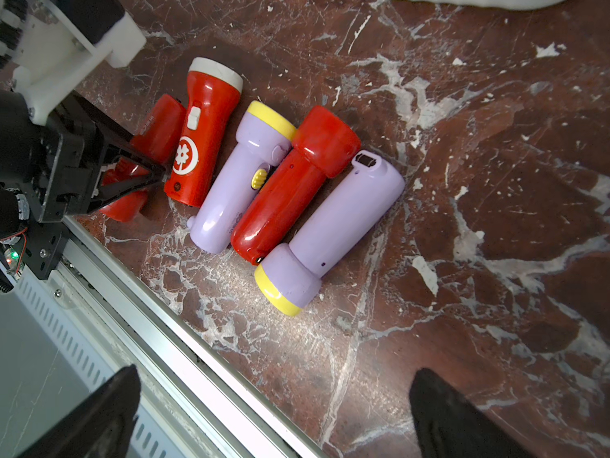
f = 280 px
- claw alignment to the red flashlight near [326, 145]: Right: 3.6 cm, up: 4.7 cm.
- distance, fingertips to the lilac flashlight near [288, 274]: 9.8 cm.
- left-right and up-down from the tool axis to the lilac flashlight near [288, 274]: Right: 1.0 cm, down: 2.8 cm.
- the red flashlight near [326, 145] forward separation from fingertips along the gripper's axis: 13.1 cm.
